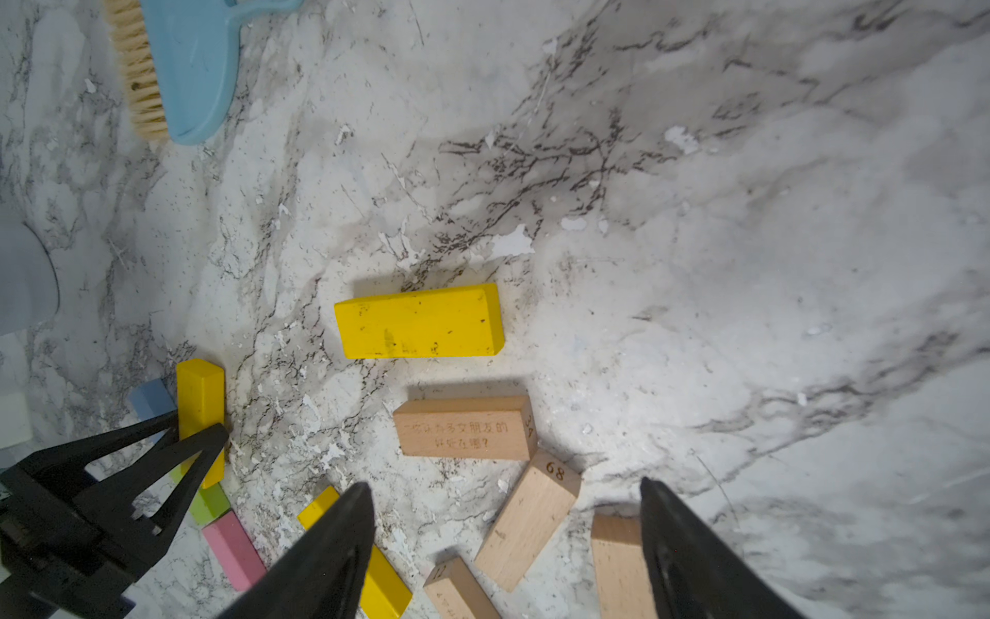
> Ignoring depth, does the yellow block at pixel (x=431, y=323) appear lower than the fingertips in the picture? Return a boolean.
false
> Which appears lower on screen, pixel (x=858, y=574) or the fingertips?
pixel (x=858, y=574)
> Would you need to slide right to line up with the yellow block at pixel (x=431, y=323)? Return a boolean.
false
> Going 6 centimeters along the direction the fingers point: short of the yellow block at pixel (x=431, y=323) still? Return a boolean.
true
